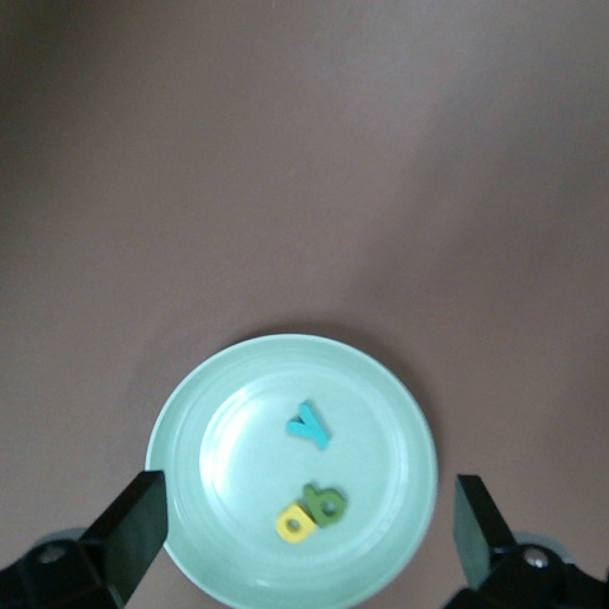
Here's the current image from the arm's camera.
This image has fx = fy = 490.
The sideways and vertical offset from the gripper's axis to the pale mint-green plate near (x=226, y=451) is 74 mm left and 65 mm down.
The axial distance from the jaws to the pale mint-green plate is 182 mm.
